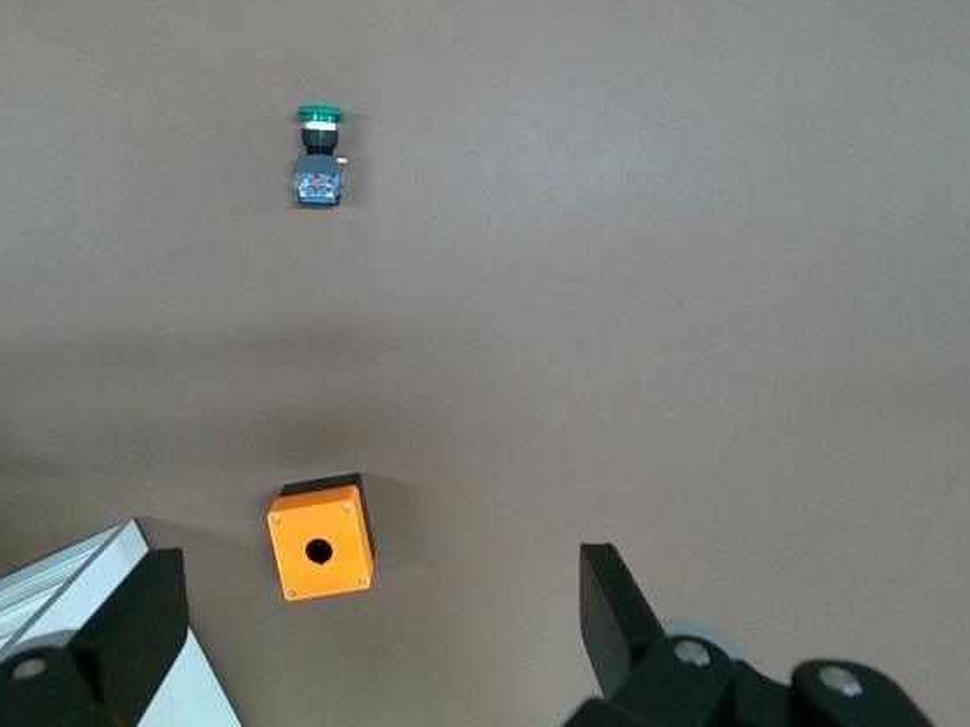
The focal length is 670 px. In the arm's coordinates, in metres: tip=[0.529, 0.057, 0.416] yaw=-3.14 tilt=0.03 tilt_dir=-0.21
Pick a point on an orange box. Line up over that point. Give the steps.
Orange box: pixel (316, 519)
Spot straight below the gripper: (425, 328)
Gap right in the picture ≈ -0.088 m
Gap up in the picture ≈ -0.149 m
Picture right, in the arm's axes = (cos(yaw), sin(yaw)) = (cos(-3.14), sin(-3.14)) = (-1.000, -0.002)
Picture up, in the arm's axes = (-sin(yaw), cos(yaw)) = (0.002, -1.000)
Move = gap right × picture right + gap up × picture up = -0.088 × (-1.000, -0.002) + (-0.149) × (0.002, -1.000) = (0.088, 0.149) m
New position = tip + move = (0.529, 0.057) + (0.088, 0.149) = (0.617, 0.206) m
Length of the move = √(0.088² + 0.149²) = 0.173 m
Lined up already (within 0.02 m)? 0.173 ≥ 0.02, so no
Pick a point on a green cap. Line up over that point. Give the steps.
Green cap: pixel (313, 111)
Spot straight below the gripper: (425, 328)
Gap right in the picture ≈ -0.088 m
Gap up in the picture ≈ 0.180 m
Picture right, in the arm's axes = (cos(yaw), sin(yaw)) = (cos(-3.14), sin(-3.14)) = (-1.000, -0.002)
Picture up, in the arm's axes = (-sin(yaw), cos(yaw)) = (0.002, -1.000)
Move = gap right × picture right + gap up × picture up = -0.088 × (-1.000, -0.002) + 0.180 × (0.002, -1.000) = (0.088, -0.180) m
New position = tip + move = (0.529, 0.057) + (0.088, -0.180) = (0.617, -0.123) m
Length of the move = √(0.088² + (-0.180)²) = 0.200 m
Lined up already (within 0.02 m)? 0.200 ≥ 0.02, so no
